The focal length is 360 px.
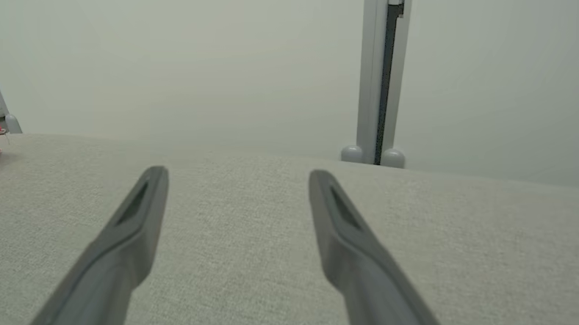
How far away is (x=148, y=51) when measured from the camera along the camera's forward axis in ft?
2.316

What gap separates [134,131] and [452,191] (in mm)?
712

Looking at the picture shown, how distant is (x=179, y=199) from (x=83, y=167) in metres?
0.160

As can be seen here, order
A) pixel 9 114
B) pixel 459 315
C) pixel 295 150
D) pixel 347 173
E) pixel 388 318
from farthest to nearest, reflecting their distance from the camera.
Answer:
1. pixel 9 114
2. pixel 295 150
3. pixel 347 173
4. pixel 459 315
5. pixel 388 318

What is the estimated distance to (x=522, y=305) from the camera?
22.5cm

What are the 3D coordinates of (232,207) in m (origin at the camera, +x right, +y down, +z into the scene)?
(-0.050, 0.040, 0.311)

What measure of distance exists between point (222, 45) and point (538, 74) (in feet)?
1.637

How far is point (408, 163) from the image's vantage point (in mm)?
669

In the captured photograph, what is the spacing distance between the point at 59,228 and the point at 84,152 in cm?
17.6

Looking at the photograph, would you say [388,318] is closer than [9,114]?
Yes

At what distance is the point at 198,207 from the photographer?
31.4cm

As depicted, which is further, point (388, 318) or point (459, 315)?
point (459, 315)

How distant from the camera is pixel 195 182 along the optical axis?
35.5 cm

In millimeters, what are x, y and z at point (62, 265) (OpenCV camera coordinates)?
(-170, 78, 249)

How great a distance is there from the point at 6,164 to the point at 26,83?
1.947 ft

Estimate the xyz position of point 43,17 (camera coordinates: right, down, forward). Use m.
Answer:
(-0.554, -0.331, 0.736)

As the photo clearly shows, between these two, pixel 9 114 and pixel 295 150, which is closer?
pixel 295 150

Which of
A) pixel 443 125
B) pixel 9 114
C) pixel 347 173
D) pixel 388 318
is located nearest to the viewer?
pixel 388 318

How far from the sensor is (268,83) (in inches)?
26.24

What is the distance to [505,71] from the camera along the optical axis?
558mm

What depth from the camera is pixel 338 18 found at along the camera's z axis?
22.93 inches

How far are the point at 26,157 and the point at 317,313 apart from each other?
1.426 ft

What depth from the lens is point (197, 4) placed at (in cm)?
62.9
